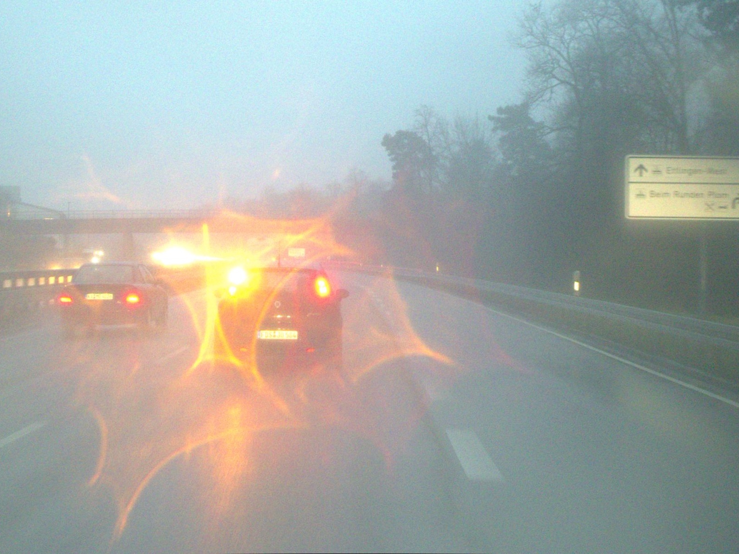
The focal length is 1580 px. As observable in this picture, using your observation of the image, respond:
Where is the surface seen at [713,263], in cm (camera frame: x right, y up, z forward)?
(933, 36, 4304)

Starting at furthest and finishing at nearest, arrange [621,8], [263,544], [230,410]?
1. [621,8]
2. [230,410]
3. [263,544]

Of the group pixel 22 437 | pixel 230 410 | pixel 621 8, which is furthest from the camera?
pixel 621 8

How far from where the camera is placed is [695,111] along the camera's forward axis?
42.9 m

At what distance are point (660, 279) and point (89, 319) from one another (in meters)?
19.9

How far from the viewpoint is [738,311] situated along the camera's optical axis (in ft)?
141

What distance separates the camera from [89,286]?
28.0m

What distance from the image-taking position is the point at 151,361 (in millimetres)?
28075

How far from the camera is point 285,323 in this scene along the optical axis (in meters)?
19.0

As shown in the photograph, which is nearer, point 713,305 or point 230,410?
point 230,410

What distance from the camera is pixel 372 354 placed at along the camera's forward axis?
63.0ft

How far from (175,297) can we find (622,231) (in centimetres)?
1838

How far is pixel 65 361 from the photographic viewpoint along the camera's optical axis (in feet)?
91.8

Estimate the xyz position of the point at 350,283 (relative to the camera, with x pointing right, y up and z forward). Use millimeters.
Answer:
(-235, -74, 19286)

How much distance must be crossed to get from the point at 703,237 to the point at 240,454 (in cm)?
2648

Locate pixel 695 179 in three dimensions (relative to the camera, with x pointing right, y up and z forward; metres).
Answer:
(8.85, 2.62, 43.03)

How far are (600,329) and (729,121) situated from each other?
658 centimetres

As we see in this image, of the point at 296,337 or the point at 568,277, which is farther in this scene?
the point at 568,277

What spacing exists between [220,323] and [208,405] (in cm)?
100

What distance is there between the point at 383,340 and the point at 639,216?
25188mm

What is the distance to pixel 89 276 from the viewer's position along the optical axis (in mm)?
28014

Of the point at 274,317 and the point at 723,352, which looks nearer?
the point at 274,317

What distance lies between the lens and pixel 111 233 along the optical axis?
92.0 feet
